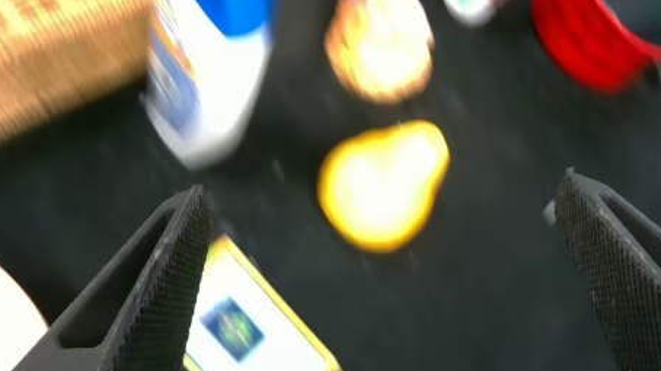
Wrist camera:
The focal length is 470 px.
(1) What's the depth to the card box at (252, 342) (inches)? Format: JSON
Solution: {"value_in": 10.0}
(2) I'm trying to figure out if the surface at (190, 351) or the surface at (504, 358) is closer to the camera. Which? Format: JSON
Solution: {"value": "surface at (190, 351)"}
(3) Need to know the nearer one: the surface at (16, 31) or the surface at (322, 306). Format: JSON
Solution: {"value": "surface at (16, 31)"}
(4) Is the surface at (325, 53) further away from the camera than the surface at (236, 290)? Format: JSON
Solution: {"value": true}
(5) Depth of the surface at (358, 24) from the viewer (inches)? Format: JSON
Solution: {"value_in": 12.9}
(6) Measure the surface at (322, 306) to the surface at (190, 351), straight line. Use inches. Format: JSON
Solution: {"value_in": 3.3}
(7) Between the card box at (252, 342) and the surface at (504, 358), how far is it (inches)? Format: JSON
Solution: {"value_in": 7.2}
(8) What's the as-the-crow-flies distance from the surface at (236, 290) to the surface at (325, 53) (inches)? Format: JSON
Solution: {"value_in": 7.5}
